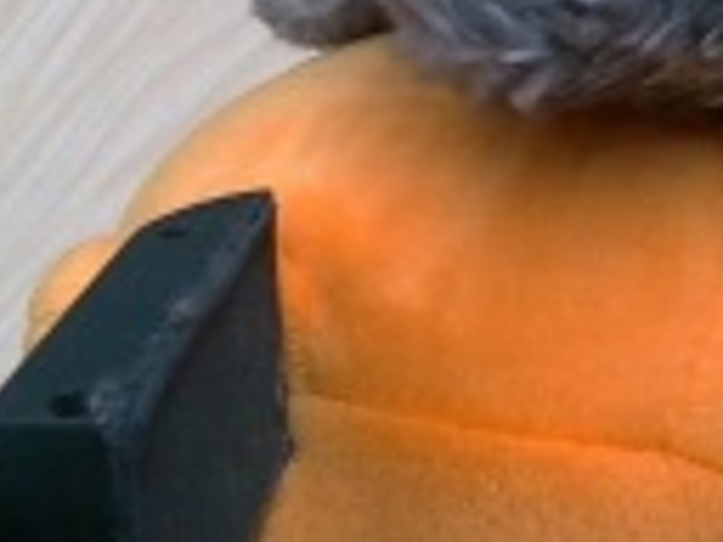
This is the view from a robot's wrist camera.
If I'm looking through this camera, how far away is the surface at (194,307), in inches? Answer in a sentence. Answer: The range from the camera to the surface at (194,307) is 3.1 inches.
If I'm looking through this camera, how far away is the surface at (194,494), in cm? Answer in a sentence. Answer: From where the picture was taken, the surface at (194,494) is about 7.7 centimeters away.
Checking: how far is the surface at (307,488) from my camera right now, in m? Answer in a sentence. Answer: The surface at (307,488) sits 0.095 meters from the camera.
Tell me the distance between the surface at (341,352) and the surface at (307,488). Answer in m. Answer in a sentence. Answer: The surface at (341,352) and the surface at (307,488) sit about 0.010 meters from each other.
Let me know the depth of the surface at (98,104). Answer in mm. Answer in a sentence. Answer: From the lens, the surface at (98,104) is about 303 millimeters away.
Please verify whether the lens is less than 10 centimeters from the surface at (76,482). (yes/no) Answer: yes
